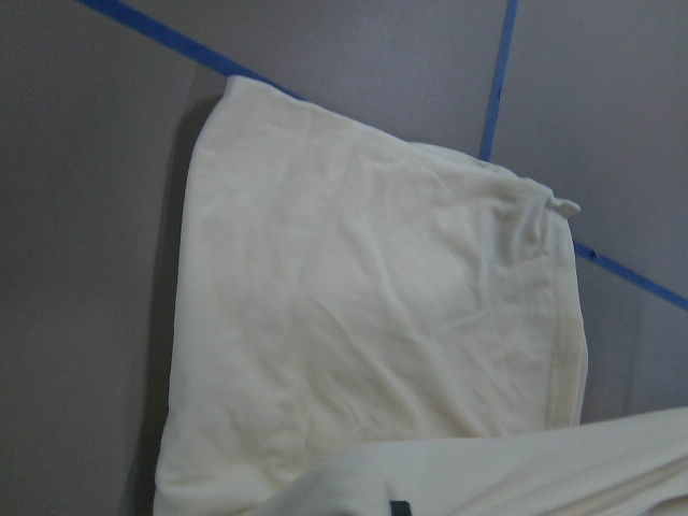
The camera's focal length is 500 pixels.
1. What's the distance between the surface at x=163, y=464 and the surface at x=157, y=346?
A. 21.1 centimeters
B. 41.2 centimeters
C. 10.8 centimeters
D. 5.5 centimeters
D
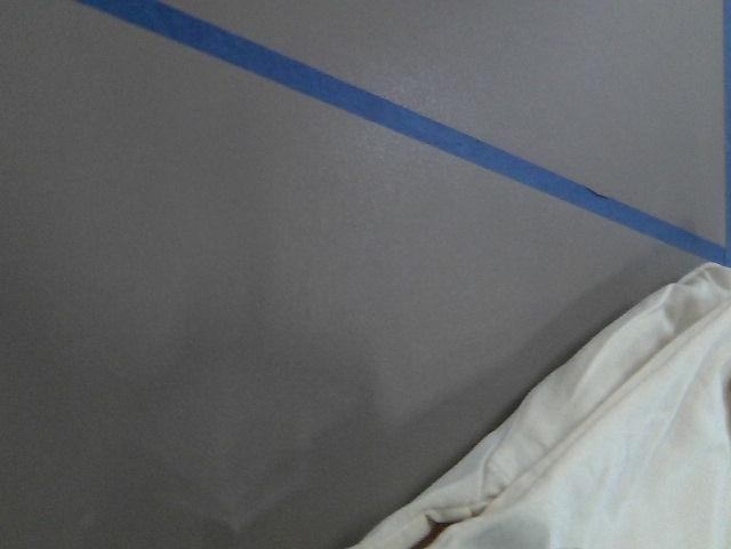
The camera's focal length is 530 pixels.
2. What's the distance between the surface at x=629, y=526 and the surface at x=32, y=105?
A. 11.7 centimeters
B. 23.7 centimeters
B
